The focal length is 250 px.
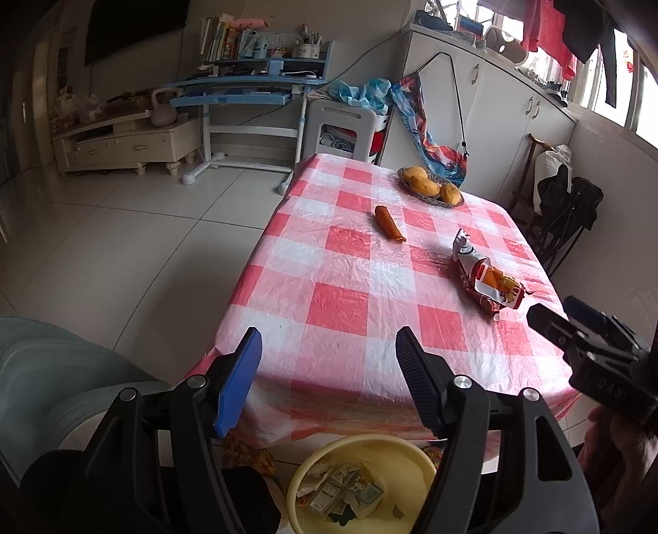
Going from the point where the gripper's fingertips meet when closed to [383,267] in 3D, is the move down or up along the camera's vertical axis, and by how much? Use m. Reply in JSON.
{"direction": "up", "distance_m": 0.034}

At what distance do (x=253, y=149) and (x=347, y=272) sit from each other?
1509 mm

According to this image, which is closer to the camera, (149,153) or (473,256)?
(473,256)

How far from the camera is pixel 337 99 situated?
105.6 centimetres

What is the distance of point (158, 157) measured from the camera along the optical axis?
3.783 ft

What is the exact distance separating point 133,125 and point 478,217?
179.5cm

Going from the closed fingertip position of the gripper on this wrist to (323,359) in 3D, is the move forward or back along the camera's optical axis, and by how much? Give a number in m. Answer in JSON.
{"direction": "forward", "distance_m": 0.068}

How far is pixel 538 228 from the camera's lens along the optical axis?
109.7 centimetres

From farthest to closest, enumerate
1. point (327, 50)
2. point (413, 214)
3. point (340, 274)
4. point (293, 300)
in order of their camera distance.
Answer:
point (327, 50) → point (413, 214) → point (340, 274) → point (293, 300)

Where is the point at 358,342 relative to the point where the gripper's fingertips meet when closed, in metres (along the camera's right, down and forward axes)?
(0.028, 0.032, 0.086)

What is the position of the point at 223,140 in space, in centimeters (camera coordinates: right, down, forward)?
(-68.8, -84.2, 143.5)

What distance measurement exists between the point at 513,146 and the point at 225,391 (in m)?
1.660

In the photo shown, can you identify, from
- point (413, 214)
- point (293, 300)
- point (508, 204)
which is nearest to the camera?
point (293, 300)

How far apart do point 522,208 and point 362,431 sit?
161.4 centimetres

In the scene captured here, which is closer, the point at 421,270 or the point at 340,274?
the point at 340,274

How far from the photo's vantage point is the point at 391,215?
392 millimetres

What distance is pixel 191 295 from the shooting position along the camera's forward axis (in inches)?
28.35

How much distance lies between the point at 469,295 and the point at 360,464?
40.8 cm

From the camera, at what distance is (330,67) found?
107.5 cm

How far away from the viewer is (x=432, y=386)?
0.074m

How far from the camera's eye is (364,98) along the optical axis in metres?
1.010

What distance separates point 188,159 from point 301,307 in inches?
61.68

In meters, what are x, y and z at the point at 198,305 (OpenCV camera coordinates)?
(-0.395, 0.118, 0.700)

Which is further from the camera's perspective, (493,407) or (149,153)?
(149,153)

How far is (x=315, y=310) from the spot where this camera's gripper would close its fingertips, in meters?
0.106

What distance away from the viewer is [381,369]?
0.652 ft

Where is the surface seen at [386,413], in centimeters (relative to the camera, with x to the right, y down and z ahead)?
(5.7, 14.1, 20.9)
